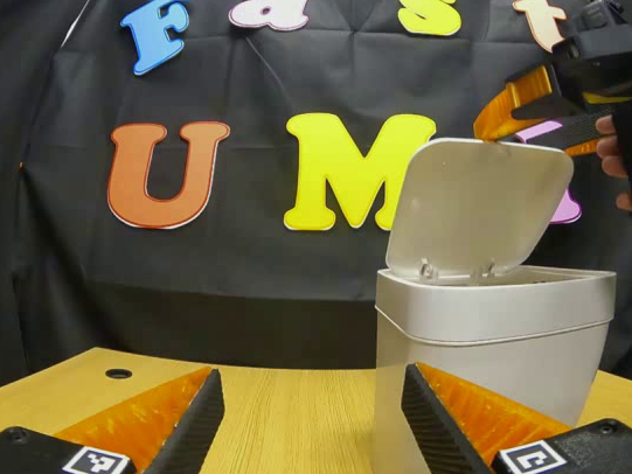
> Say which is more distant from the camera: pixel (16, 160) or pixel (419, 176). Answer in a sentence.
Pixel (16, 160) is farther.
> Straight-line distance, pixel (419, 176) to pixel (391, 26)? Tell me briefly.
approx 781 millimeters
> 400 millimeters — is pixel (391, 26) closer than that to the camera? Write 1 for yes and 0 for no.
0
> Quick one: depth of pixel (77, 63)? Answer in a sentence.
I'd estimate 777 millimeters.
